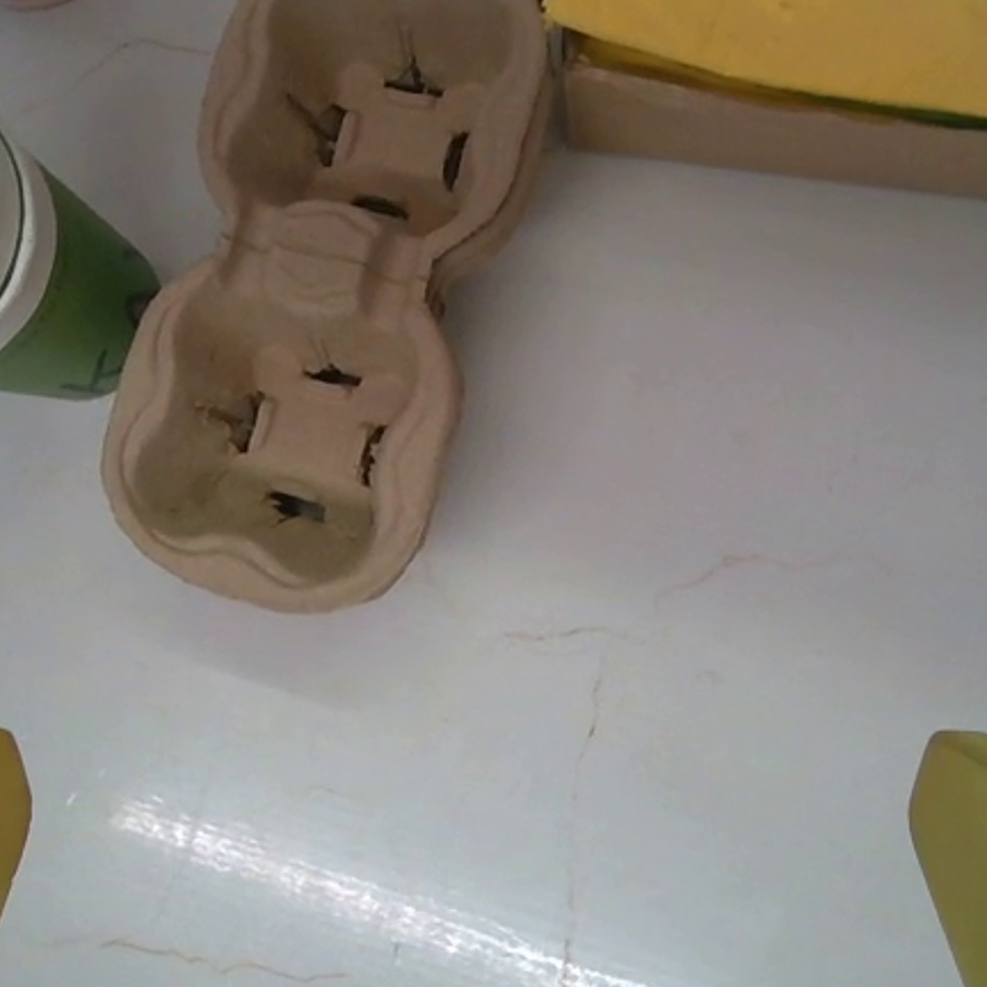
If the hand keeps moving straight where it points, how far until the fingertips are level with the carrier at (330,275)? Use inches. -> 7.9 in
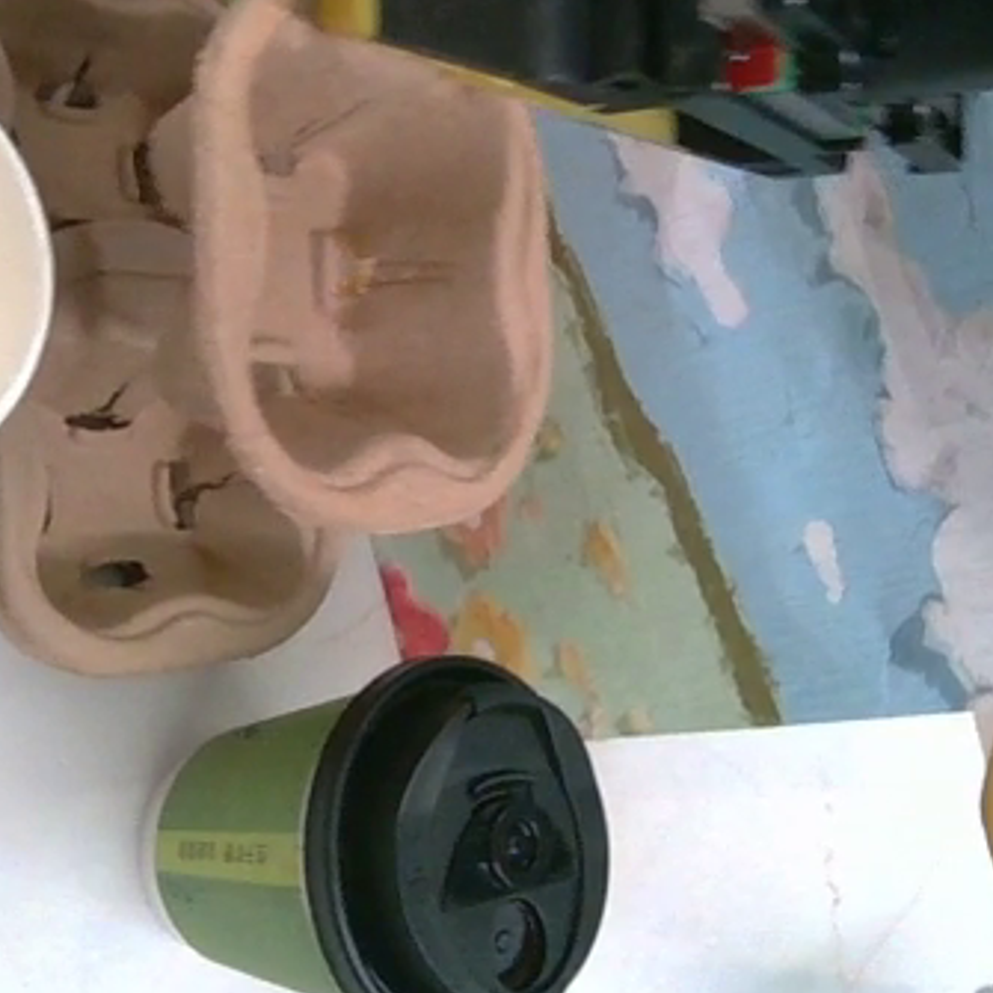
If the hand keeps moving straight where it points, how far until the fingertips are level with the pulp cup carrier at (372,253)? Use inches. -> 7.2 in
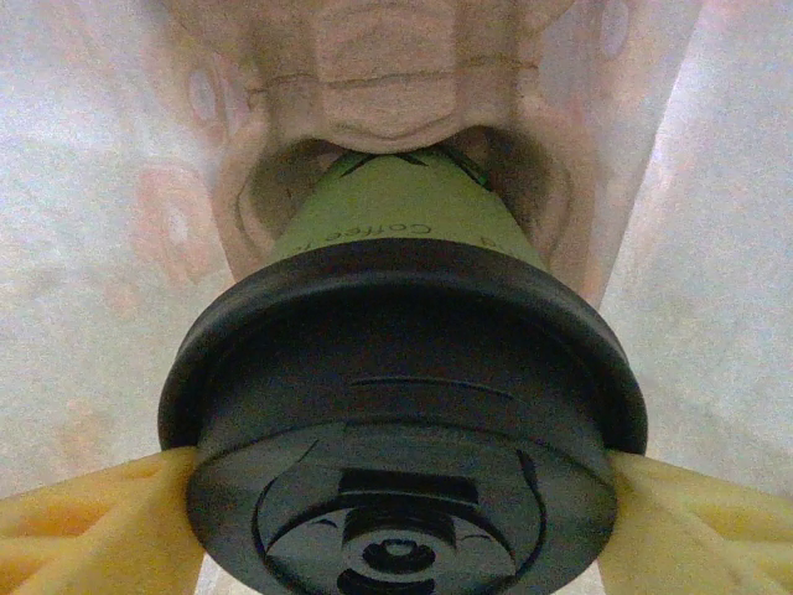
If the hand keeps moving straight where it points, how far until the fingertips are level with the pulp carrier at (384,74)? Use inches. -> 2.3 in
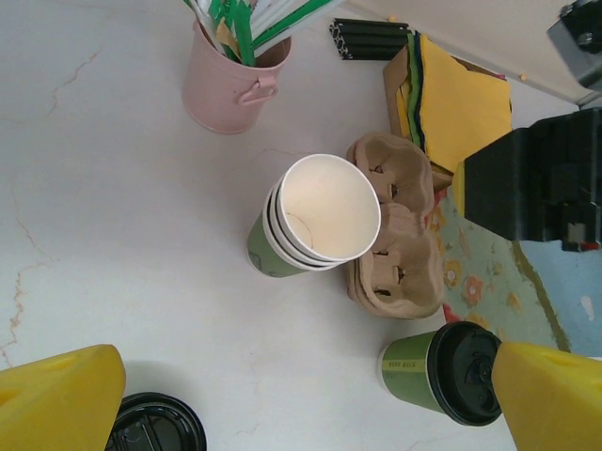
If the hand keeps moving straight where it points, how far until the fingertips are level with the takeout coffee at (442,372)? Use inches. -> 6.3 in
